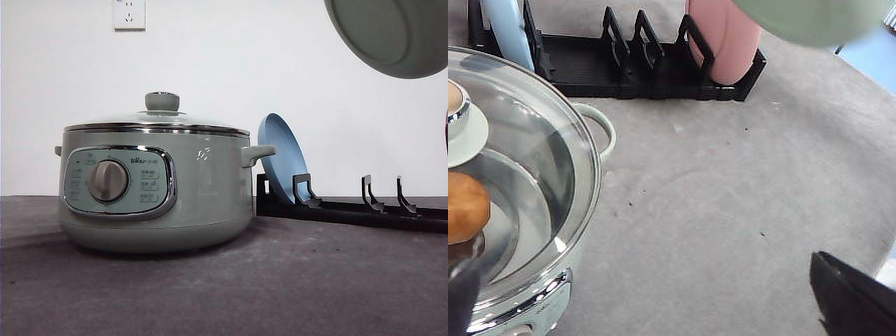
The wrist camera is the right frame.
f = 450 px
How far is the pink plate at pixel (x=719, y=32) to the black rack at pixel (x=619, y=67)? 147 millimetres
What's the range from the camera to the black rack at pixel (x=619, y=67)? 640 millimetres
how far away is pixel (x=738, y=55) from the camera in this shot 621 millimetres
